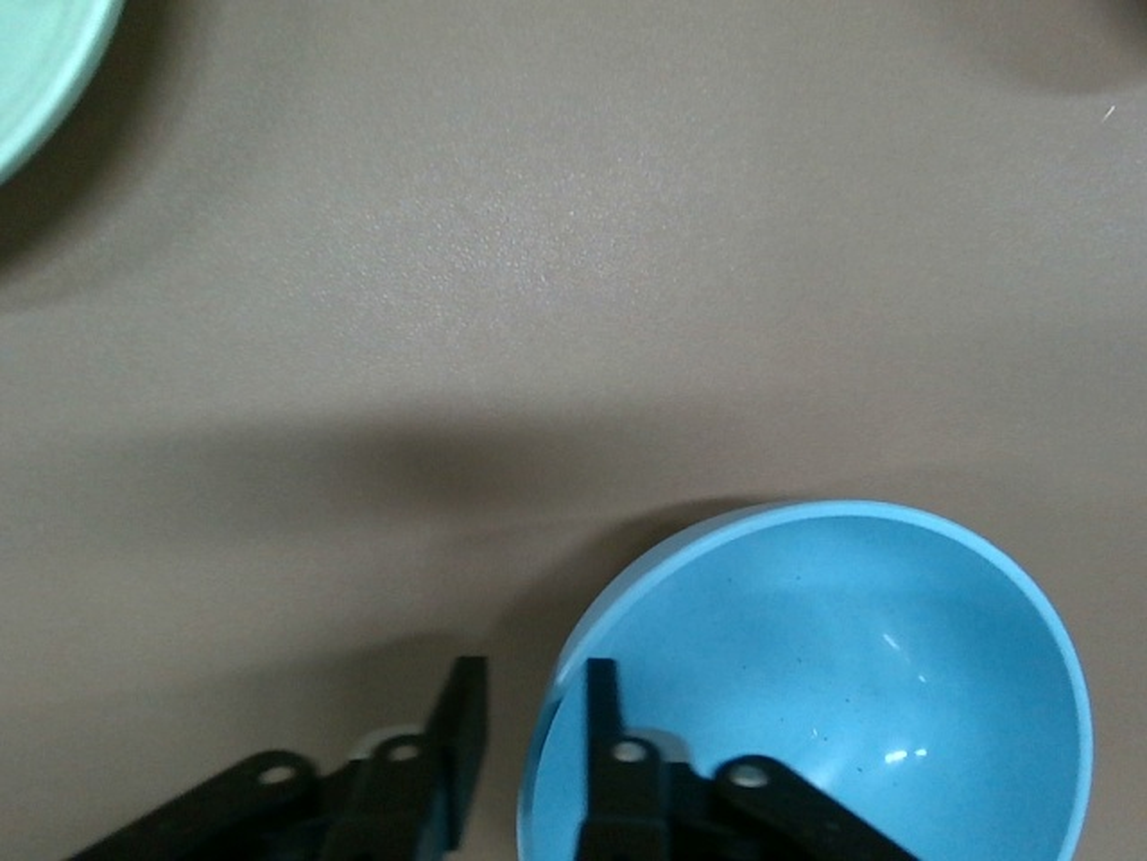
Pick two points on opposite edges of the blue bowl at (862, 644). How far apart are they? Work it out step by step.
True span ≈ 11.9 cm
Edges: (552, 680), (1083, 680)
Apparent span = 1083 - 552 = 531 px
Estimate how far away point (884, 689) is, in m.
0.188
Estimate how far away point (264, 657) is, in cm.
18.1
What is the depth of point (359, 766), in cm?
11.6
